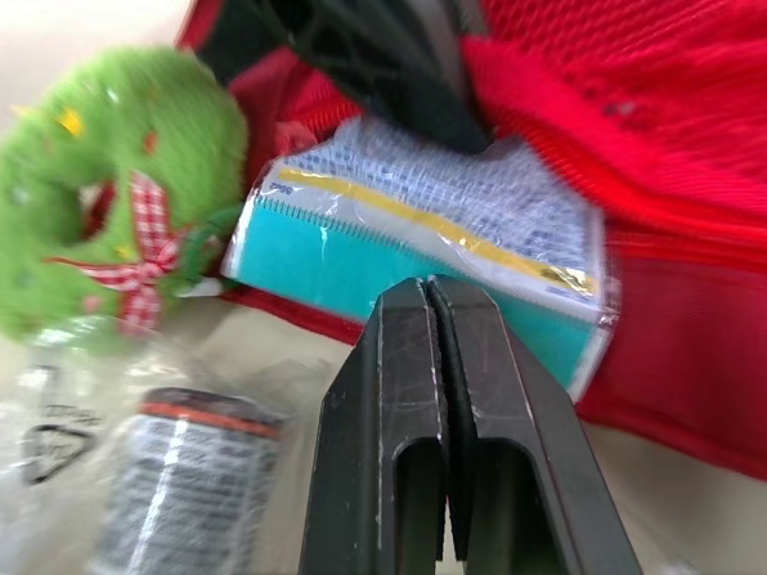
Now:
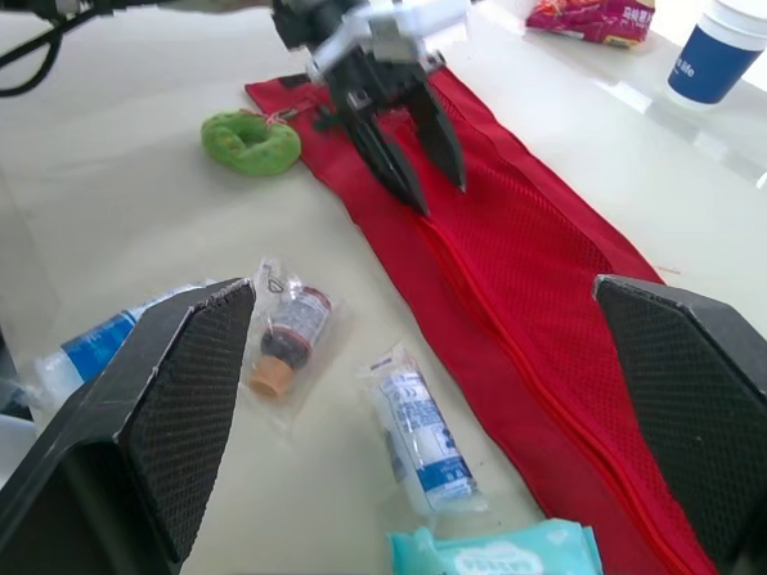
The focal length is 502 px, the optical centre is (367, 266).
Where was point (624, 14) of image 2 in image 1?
out of view
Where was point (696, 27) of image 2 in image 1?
out of view
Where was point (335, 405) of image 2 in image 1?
out of view
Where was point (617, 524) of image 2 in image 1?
out of view
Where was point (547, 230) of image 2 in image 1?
out of view
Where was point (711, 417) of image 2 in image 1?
on the gripper
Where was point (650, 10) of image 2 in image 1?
out of view
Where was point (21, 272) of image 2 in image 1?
out of view
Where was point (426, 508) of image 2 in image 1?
out of view
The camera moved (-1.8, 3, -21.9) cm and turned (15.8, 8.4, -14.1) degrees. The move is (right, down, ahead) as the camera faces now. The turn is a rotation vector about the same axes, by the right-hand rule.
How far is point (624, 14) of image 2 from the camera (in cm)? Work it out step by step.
Same point in image 1: out of view, so can't triangulate
Depth ~ 58.3 cm
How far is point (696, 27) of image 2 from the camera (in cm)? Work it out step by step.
Same point in image 1: out of view, so can't triangulate
Depth ~ 51.6 cm
